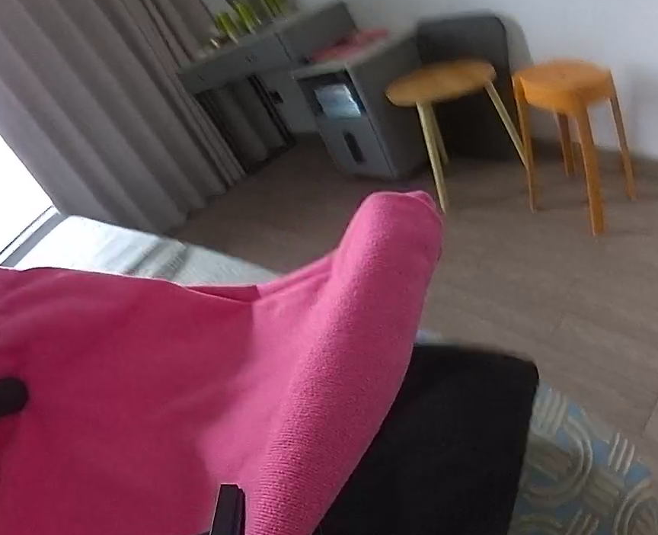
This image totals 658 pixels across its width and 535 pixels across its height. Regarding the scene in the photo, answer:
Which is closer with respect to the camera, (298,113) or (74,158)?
(74,158)

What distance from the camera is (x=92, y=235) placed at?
113.4 cm

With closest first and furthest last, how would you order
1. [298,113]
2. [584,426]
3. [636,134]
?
[584,426]
[636,134]
[298,113]

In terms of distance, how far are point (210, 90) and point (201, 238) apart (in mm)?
899

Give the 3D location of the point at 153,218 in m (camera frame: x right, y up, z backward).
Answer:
(-0.945, 0.296, -2.463)

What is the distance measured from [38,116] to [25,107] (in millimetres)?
90

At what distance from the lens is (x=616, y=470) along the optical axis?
0.23 metres

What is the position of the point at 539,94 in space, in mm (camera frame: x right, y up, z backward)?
(592, 510, -1174)

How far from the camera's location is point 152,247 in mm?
855

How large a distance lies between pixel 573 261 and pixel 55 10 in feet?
8.26

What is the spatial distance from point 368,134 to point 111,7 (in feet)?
5.21

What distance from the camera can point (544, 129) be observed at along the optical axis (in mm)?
1668

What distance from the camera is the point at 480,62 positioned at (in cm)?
153.9

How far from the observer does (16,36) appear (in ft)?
5.82

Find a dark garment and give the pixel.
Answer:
(455, 452)

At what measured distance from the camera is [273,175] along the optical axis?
2592 millimetres

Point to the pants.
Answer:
(150, 421)

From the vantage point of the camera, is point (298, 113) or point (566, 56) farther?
point (298, 113)

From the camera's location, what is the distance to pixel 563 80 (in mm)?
1138
